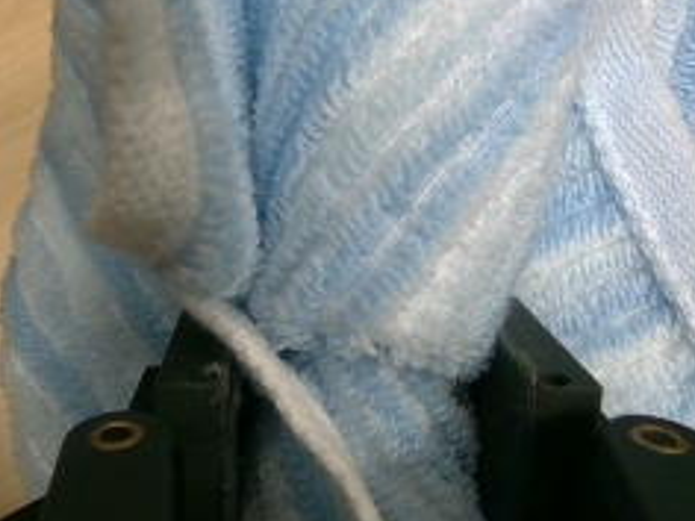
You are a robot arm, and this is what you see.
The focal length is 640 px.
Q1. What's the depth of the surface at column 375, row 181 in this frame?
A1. 0.082 m.

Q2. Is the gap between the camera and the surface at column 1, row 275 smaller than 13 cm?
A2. No.

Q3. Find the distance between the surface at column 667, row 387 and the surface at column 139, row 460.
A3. 0.081 m.

